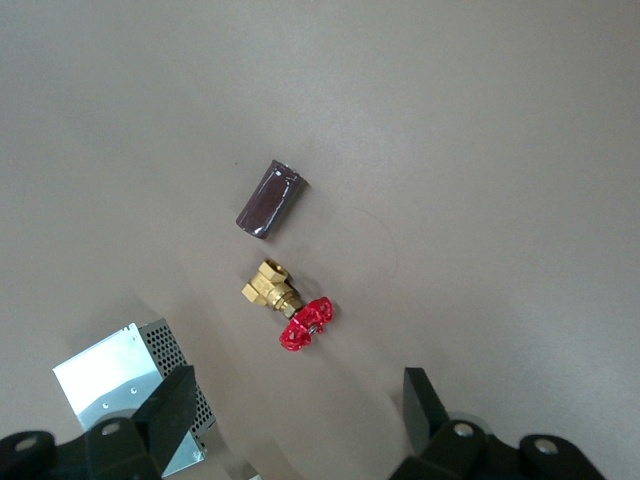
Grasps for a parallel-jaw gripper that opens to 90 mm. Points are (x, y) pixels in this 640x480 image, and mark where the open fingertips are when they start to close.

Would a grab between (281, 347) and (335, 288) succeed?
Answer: Yes

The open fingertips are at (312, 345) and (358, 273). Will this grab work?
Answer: No

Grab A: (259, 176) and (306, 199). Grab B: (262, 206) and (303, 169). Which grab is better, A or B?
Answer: A

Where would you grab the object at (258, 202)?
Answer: [[250, 185], [298, 218]]

